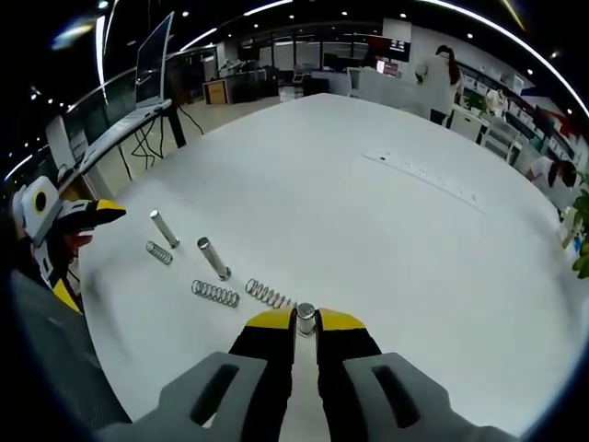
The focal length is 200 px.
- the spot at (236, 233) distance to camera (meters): 0.236
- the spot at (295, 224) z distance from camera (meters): 0.245
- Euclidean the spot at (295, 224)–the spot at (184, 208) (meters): 0.185
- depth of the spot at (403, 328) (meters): 0.151
